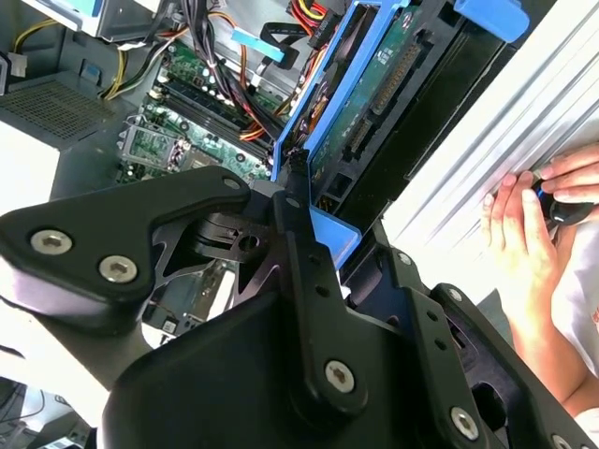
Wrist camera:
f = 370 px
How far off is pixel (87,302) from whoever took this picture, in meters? 0.060 meters.
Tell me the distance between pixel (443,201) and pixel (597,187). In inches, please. 6.2 inches.
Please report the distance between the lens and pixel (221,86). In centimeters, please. 35.8 centimeters.
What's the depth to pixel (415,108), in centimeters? 11.5 centimeters.
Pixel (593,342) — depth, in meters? 0.585 meters.
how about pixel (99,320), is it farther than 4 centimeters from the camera Yes.
